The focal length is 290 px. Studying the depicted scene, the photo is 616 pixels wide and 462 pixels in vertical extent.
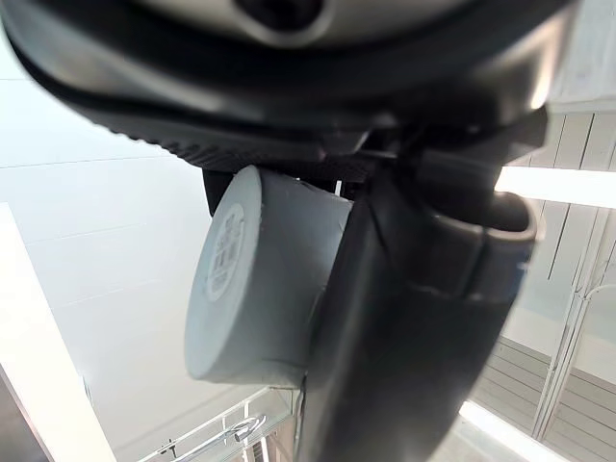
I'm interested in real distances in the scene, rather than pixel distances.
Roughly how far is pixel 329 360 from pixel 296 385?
0.02 metres

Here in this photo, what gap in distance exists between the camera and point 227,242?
0.273 ft

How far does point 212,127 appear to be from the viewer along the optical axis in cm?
5.0

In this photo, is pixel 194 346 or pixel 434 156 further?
pixel 194 346

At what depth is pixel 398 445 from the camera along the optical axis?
0.07 meters

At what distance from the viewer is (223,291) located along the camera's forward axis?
7.6 centimetres

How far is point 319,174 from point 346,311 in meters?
0.05

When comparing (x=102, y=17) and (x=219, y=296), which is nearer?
(x=102, y=17)

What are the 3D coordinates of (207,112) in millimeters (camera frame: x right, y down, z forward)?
(-19, -21, 48)

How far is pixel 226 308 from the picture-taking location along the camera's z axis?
2.78 inches

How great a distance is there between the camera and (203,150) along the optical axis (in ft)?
0.23

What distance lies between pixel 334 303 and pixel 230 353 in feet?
0.09

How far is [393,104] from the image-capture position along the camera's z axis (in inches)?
1.87

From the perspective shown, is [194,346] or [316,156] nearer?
[316,156]

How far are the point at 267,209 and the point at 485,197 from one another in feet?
0.16

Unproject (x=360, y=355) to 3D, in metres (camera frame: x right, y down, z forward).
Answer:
(0.007, 0.022, 0.057)

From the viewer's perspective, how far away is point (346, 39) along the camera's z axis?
1.71 inches

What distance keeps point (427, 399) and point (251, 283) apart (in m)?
0.04

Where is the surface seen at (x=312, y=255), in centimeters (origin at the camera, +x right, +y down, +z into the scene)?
(-0.2, 0.3, 7.7)

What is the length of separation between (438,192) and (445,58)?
0.069 ft

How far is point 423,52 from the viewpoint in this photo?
4.4cm
